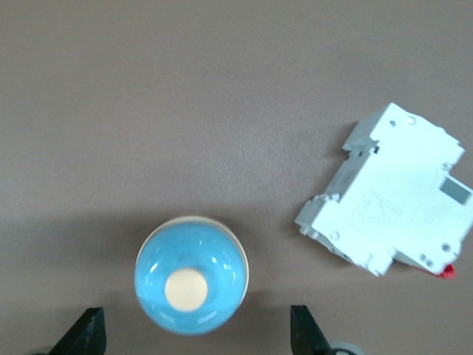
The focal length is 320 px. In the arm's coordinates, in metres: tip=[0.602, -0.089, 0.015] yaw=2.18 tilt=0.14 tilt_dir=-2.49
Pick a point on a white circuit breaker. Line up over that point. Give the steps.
White circuit breaker: at (387, 200)
Spot straight below the gripper: (197, 312)
Error right in the image ≈ 0.093 m
Error up in the image ≈ 0.057 m
Image right, in the arm's axes = (cos(yaw), sin(yaw)) = (cos(2.18), sin(2.18)) = (-0.572, 0.820)
Image up, in the arm's axes = (-sin(yaw), cos(yaw)) = (-0.820, -0.572)
Move = error right * image right + error up * image up = 0.093 * (-0.572, 0.820) + 0.057 * (-0.820, -0.572) = (-0.100, 0.044) m
Goal = tip + move = (0.602, -0.089) + (-0.100, 0.044) = (0.502, -0.045) m
Length of the move = sqrt((-0.100)^2 + 0.044^2) = 0.109 m
Lined up to begin with (within 0.02 m)? 0.109 >= 0.02, so no
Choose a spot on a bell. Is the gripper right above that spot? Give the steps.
Bell: at (191, 276)
Spot straight below the gripper: (197, 312)
Error right in the image ≈ -0.001 m
Error up in the image ≈ 0.023 m
Image right, in the arm's axes = (cos(yaw), sin(yaw)) = (cos(2.18), sin(2.18)) = (-0.572, 0.820)
Image up, in the arm's axes = (-sin(yaw), cos(yaw)) = (-0.820, -0.572)
Move = error right * image right + error up * image up = -0.001 * (-0.572, 0.820) + 0.023 * (-0.820, -0.572) = (-0.018, -0.014) m
Goal = tip + move = (0.602, -0.089) + (-0.018, -0.014) = (0.584, -0.103) m
Length of the move = sqrt((-0.018)^2 + (-0.014)^2) = 0.023 m
Lined up (within 0.02 m)? 0.023 >= 0.02, so no
